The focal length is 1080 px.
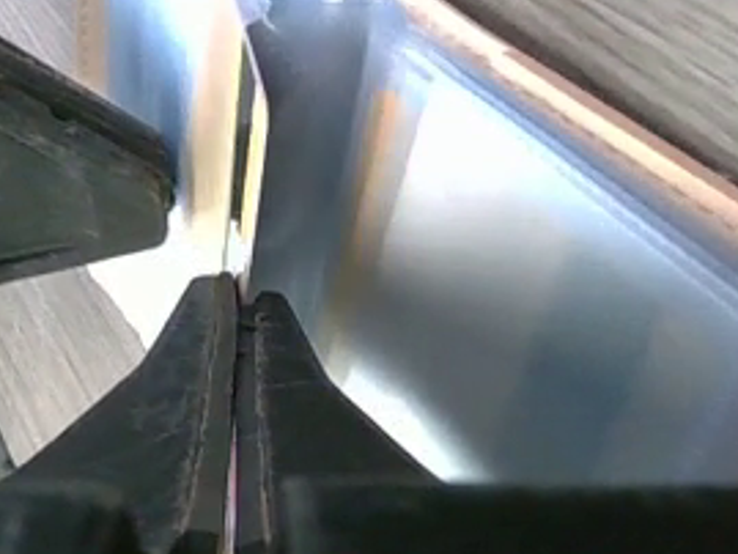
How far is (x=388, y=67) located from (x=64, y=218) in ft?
0.204

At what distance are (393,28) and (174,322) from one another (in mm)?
48

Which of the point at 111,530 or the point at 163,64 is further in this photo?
the point at 163,64

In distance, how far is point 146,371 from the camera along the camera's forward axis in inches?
4.19

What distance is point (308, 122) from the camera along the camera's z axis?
14.6 cm

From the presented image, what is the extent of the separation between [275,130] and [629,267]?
2.05 inches

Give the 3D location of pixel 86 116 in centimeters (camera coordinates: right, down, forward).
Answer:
(-4.6, -2.6, 17.1)

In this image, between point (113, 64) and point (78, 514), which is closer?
point (78, 514)

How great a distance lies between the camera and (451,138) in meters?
0.134

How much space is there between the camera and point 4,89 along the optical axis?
16.1 centimetres

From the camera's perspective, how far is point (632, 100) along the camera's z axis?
115 millimetres

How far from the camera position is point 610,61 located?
0.380 ft

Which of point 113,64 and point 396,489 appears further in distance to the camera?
point 113,64

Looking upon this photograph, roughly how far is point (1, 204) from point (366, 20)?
0.067 m

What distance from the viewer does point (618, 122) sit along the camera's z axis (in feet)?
0.378

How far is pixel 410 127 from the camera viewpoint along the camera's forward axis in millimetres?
140

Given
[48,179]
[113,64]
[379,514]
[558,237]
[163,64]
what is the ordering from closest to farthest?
[379,514] → [558,237] → [48,179] → [163,64] → [113,64]

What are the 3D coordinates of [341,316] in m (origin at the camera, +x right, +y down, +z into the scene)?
(-0.004, 0.006, 0.160)

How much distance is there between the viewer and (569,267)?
0.403ft

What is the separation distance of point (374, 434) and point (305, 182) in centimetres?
6.4

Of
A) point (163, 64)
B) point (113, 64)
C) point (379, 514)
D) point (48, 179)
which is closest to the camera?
point (379, 514)

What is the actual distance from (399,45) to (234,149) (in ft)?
0.090

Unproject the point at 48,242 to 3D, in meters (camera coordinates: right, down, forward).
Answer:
(-0.053, -0.006, 0.173)
